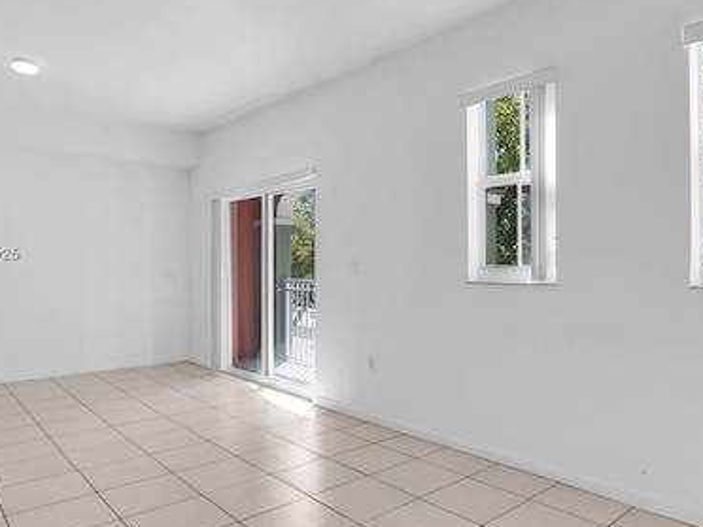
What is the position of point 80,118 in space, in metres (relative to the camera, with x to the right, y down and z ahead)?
(-2.78, -1.50, 5.74)

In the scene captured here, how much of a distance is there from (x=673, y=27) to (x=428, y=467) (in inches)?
104

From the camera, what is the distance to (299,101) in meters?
4.82

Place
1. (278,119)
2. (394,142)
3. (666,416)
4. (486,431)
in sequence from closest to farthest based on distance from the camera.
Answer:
(666,416) < (486,431) < (394,142) < (278,119)

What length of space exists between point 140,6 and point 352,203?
192 cm

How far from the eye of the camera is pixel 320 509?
2.68 metres

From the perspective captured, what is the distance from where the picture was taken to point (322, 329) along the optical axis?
457 centimetres

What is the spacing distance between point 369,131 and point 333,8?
1.03m

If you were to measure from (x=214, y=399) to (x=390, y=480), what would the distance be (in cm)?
237

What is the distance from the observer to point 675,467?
244 centimetres

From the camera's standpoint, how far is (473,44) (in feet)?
11.0

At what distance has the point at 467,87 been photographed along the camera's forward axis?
3379 mm

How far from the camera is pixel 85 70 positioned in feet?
14.4

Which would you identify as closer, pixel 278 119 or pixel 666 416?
pixel 666 416

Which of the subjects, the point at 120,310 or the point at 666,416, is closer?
the point at 666,416

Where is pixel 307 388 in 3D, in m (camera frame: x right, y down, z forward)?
(-0.40, 1.15, 5.07)

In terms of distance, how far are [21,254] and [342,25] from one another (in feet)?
14.0

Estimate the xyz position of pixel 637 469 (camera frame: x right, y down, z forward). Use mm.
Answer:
(1396, 1001, 2575)

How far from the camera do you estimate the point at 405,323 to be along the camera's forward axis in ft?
12.5

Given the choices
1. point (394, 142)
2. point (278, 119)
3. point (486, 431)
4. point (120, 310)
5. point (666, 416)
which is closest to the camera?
point (666, 416)

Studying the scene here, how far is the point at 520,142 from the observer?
3.23 metres

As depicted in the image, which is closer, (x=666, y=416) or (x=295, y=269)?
(x=666, y=416)

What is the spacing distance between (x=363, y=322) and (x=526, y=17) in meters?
2.36
